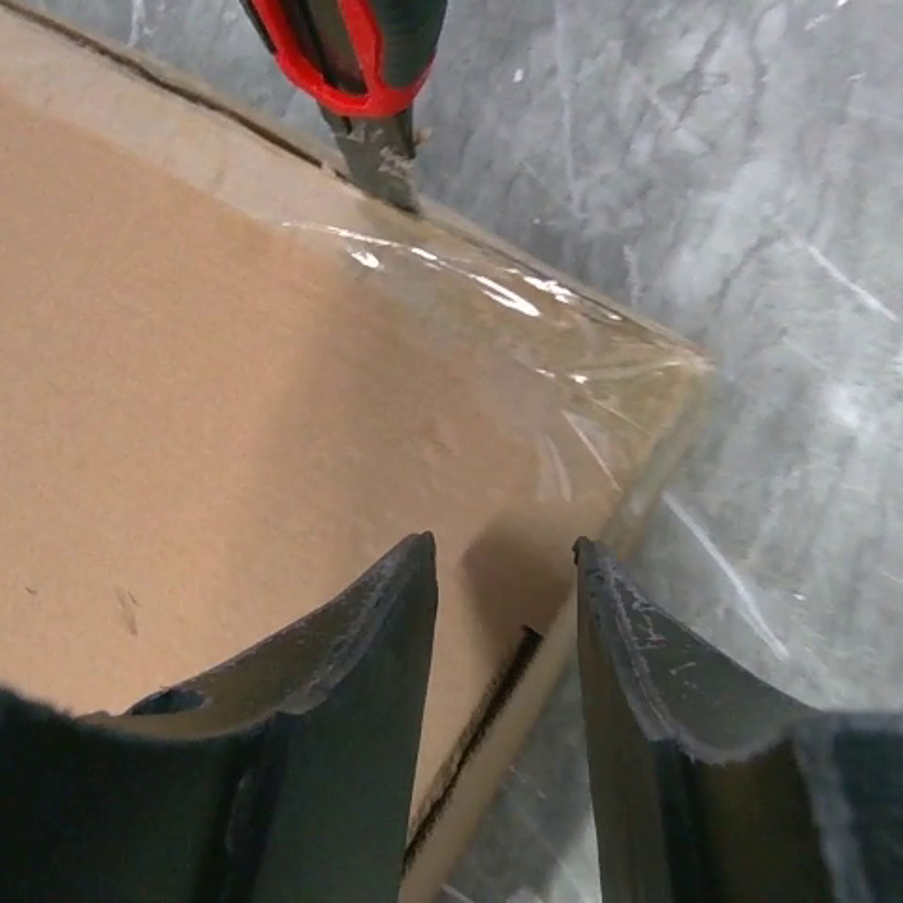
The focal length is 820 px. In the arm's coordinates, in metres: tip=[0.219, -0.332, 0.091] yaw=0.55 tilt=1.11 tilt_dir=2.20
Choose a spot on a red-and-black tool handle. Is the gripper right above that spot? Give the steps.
Red-and-black tool handle: pixel (390, 74)
Where the gripper would land: (525, 561)
Offset right in the image ≈ -0.011 m
Offset up in the image ≈ 0.069 m
Image right, in the arm's axes = (cos(yaw), sin(yaw)) = (cos(0.55), sin(0.55)) = (0.853, 0.523)
Image up, in the arm's axes = (-sin(yaw), cos(yaw)) = (-0.523, 0.853)
Move = offset right · image right + offset up · image up = -0.011 · (0.853, 0.523) + 0.069 · (-0.523, 0.853) = (-0.045, 0.053) m
Goal = tip + move = (0.219, -0.332) + (-0.045, 0.053) = (0.174, -0.279) m
Length of the move = √((-0.045)² + 0.053²) = 0.070 m
Lined up (within 0.02 m)? 0.070 ≥ 0.02, so no
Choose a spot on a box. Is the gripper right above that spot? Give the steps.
Box: pixel (140, 375)
Where the gripper would land: (525, 561)
Offset right in the image ≈ -0.087 m
Offset up in the image ≈ 0.040 m
Image right, in the arm's axes = (cos(yaw), sin(yaw)) = (cos(0.55), sin(0.55)) = (0.853, 0.523)
Image up, in the arm's axes = (-sin(yaw), cos(yaw)) = (-0.523, 0.853)
Move = offset right · image right + offset up · image up = -0.087 · (0.853, 0.523) + 0.040 · (-0.523, 0.853) = (-0.095, -0.011) m
Goal = tip + move = (0.219, -0.332) + (-0.095, -0.011) = (0.124, -0.343) m
Length of the move = √((-0.095)² + (-0.011)²) = 0.096 m
Lined up (within 0.02 m)? 0.096 ≥ 0.02, so no
